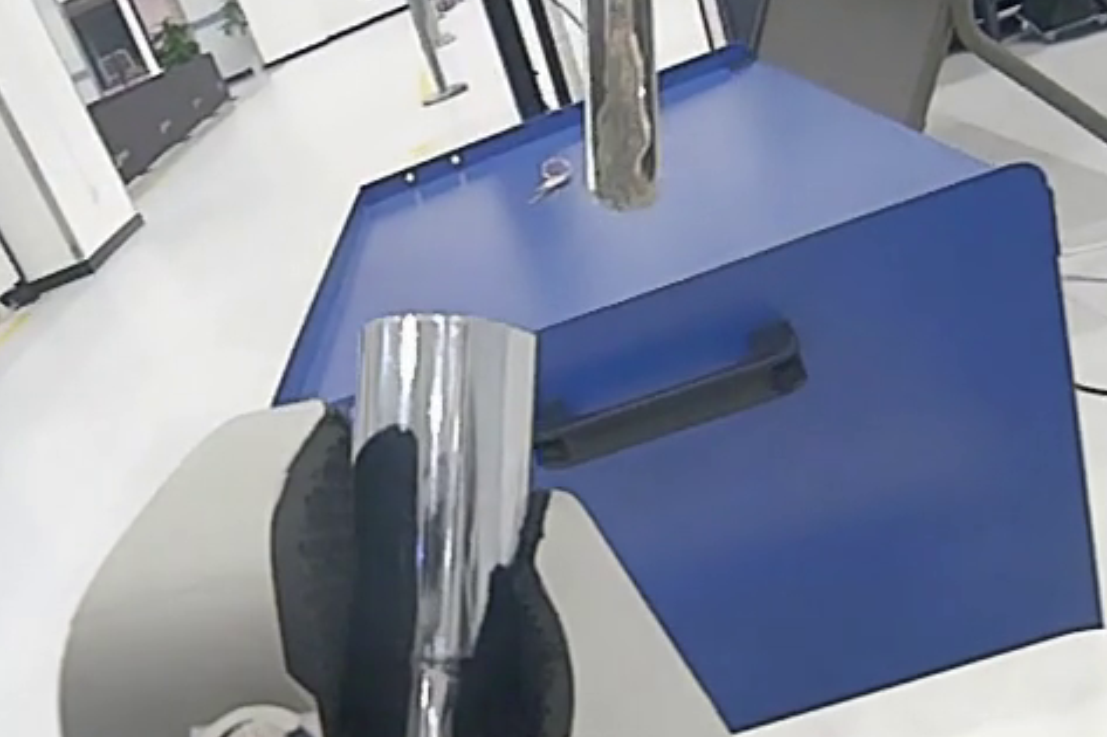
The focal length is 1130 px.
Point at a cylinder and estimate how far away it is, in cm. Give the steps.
Pixel: (448, 389)
Opposite edges: (363, 562), (503, 568)
Size in pixels = sqrt((503 - 363)^2 + (568 - 562)^2) = 140 px
Actual size ≈ 1.5 cm
Distance = focal length * actual size / size in pixels = 1130 * 1.5 / 140 = 12.1 cm
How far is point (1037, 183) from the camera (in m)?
0.528
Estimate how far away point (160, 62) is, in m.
7.552
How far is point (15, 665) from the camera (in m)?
2.430
